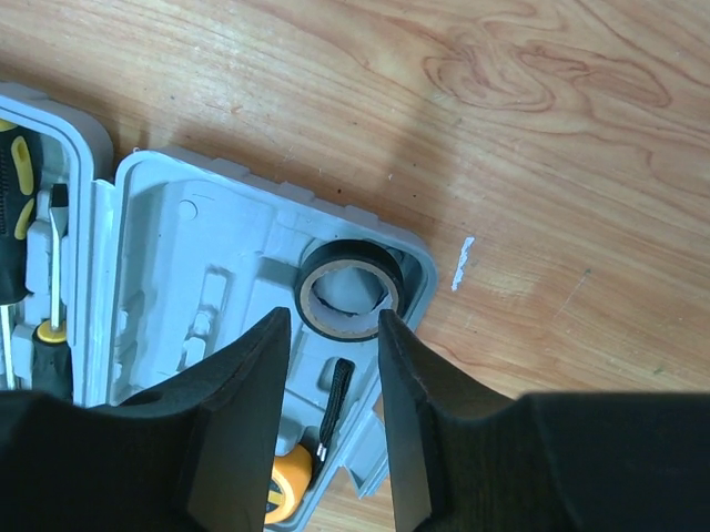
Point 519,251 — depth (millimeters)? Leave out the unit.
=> 174
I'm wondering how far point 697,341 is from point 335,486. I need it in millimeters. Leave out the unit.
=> 203
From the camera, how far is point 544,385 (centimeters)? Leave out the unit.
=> 20.6
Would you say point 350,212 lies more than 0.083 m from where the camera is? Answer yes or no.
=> yes
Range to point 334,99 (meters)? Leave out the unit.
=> 0.153
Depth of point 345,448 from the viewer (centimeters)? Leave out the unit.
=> 20.4
